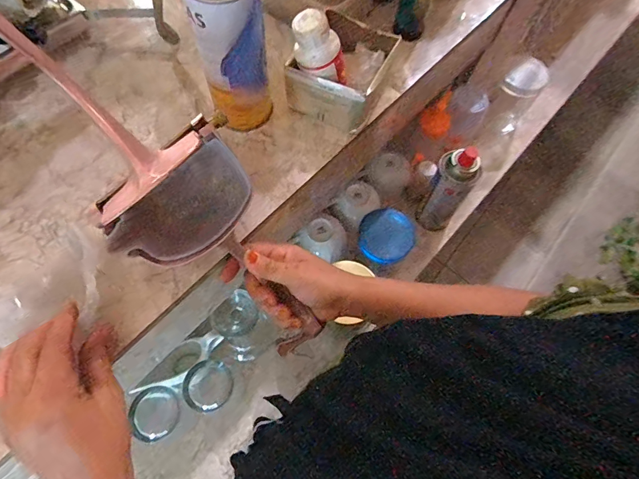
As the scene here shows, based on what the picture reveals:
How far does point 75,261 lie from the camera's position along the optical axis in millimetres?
378

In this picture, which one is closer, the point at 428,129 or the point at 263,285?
the point at 263,285

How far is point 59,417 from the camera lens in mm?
276

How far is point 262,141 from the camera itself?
45.1cm

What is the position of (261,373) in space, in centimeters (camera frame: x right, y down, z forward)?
(-9.3, 21.5, 63.3)

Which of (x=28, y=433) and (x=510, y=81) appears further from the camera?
(x=510, y=81)

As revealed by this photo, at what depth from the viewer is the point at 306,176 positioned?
43.2 cm

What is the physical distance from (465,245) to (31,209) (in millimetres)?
1694

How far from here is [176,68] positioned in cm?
48.5

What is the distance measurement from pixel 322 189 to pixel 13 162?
427mm

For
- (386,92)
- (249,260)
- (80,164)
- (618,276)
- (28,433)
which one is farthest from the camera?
(618,276)

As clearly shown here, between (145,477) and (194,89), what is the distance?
20.84 inches

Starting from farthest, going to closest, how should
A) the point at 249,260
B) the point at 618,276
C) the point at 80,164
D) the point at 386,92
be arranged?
the point at 618,276 → the point at 386,92 → the point at 80,164 → the point at 249,260

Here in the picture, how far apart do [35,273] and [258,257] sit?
20.7cm

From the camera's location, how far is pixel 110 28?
506 mm

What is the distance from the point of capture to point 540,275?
1764mm

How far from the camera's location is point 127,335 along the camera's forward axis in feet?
1.150

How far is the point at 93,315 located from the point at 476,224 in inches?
64.99

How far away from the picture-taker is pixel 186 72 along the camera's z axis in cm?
48.2

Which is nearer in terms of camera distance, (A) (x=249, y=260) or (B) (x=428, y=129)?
(A) (x=249, y=260)

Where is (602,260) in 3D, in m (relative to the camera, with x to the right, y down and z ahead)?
(1.156, 0.085, 1.603)

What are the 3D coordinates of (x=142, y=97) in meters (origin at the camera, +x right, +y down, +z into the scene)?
(-0.209, -0.168, 0.468)

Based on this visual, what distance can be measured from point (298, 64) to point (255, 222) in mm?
167
